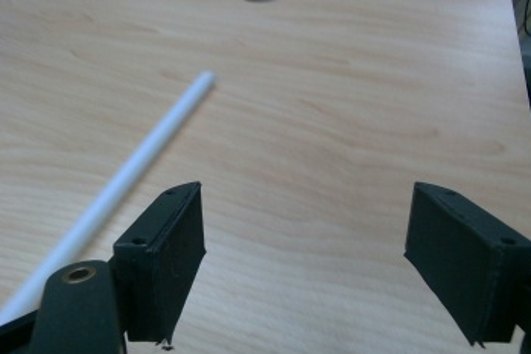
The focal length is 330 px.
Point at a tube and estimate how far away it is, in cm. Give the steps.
Location: (130, 175)
Endpoints: (93, 199), (112, 215)
Apparent size = √((112 - 93)² + (215 - 199)²) = 25 px
Real size ≈ 1.5 cm
Depth = focal length · real size / apparent size = 330 · 1.5 / 25 = 19.8 cm
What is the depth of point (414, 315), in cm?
15.6
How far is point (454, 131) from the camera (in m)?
0.221
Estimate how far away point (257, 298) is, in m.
0.162
